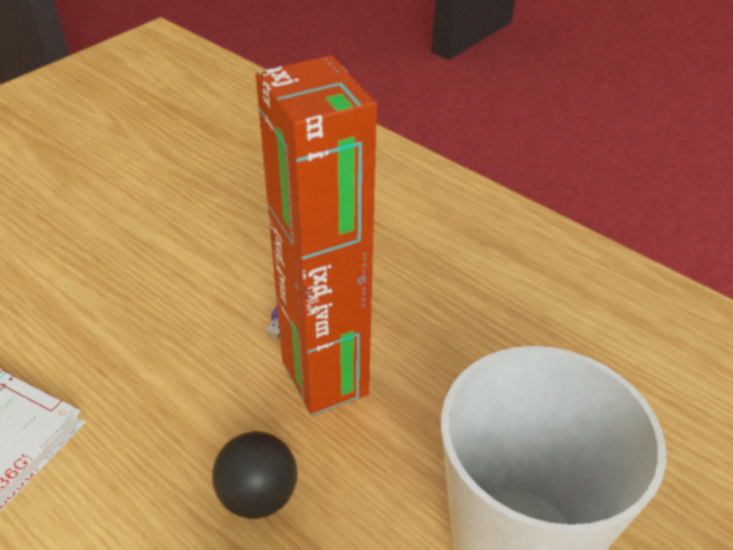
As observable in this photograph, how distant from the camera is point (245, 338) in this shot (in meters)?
0.489

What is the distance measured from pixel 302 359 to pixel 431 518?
0.105 m

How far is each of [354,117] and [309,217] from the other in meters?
0.050

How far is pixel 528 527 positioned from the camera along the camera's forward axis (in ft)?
0.972

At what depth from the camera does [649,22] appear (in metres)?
2.294

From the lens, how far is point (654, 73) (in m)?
2.081

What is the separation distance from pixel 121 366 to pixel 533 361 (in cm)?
25.0

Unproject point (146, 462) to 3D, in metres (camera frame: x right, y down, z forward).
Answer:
(-0.119, 0.101, 0.424)

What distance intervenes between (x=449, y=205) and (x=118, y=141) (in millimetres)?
276

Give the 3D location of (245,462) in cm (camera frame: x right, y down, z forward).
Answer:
(-5.8, 9.0, 37.7)

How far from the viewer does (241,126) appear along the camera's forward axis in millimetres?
659

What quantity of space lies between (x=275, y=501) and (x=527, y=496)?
13.0 centimetres

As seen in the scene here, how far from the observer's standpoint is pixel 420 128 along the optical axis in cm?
188.2

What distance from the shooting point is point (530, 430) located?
0.385m

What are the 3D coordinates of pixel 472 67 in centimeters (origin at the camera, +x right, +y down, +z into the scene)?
(28.1, -55.1, 209.6)

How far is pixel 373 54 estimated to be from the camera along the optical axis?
213.9 centimetres

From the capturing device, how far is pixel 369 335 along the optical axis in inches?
16.62
